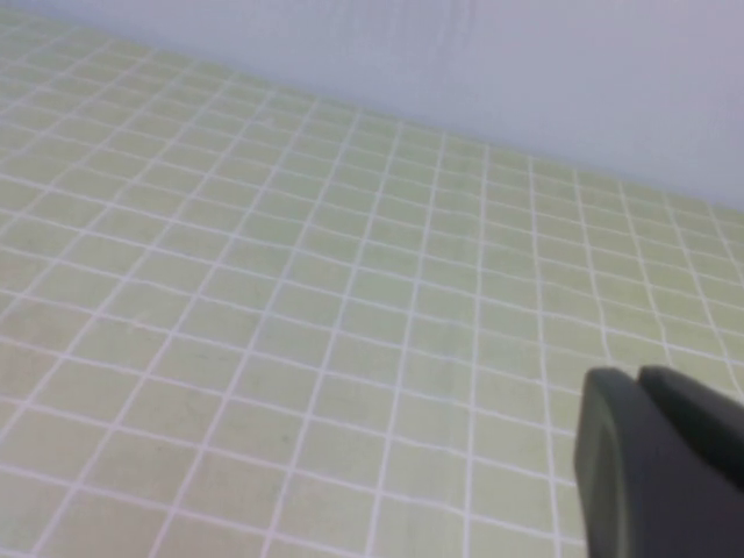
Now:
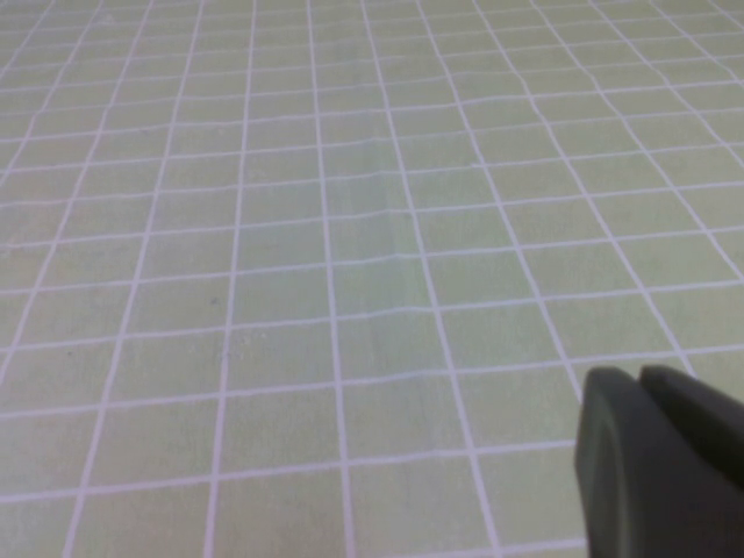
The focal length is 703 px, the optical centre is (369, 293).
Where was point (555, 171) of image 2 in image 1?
hidden
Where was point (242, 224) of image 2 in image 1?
[327, 370]
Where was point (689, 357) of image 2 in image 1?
out of view
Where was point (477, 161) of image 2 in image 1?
[541, 377]
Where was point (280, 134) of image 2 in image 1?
[381, 290]
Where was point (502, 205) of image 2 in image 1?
[551, 431]
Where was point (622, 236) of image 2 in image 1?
hidden
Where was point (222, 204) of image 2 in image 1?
[316, 343]
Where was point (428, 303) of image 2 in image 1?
[461, 508]
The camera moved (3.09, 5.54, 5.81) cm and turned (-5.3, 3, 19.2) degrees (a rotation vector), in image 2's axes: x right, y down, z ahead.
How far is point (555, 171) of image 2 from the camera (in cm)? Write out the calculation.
In image 1: hidden, so can't triangulate
Depth by eye ≈ 40.9 cm
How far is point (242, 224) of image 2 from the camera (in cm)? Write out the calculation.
In image 1: (327, 370)
Lens distortion: small
Corrected for the turn = (327, 370) rotated by (5.3, -3, -19.2) degrees = (308, 322)
Parallax in y = 322 - 224 = 98 px
Pixels from centre = 322 - 293 = 29 px
Depth = (focal length * move down - pixels from centre * move ahead) / parallax = (703 * 5.54 - 29 * 5.81) / 98 = (3894.62 - 168.49) / 98 = 3726.13 / 98 = 38.0 cm
